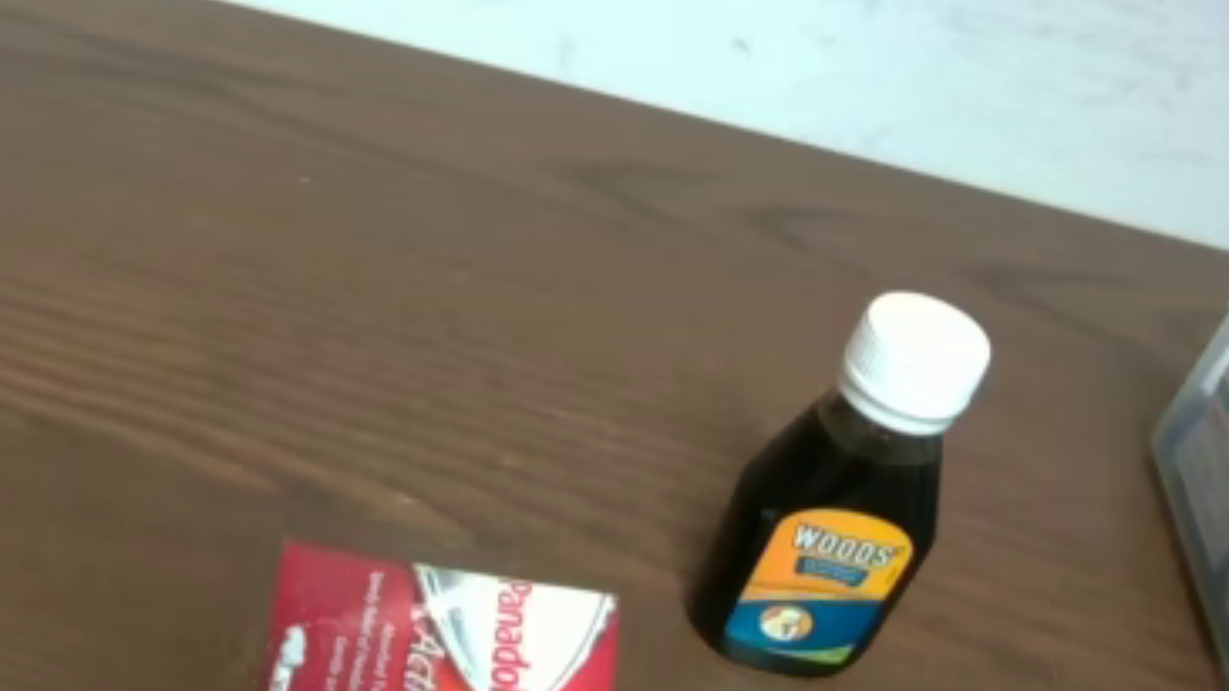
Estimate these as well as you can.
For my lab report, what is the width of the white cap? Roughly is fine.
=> I'd put it at 3 cm.
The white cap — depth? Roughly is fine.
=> Estimated at 25 cm.
